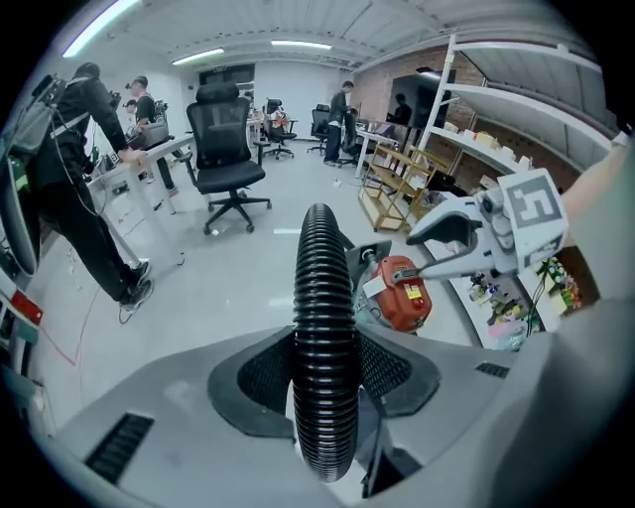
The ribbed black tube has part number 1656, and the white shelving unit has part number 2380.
(1) Which is nearer in depth, the surface at x=421, y=174 or the spot at x=403, y=293?
Solution: the spot at x=403, y=293
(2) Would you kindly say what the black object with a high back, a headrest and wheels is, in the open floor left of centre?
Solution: It is an office chair.
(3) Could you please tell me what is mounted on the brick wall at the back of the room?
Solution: A large dark screen is mounted on the brick wall.
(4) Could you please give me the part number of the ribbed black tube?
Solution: Part number 1656
(5) How distant is the hose at x=320, y=297 from the spot at x=403, y=293?
Solution: ~488mm
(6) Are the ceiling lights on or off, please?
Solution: They are on.
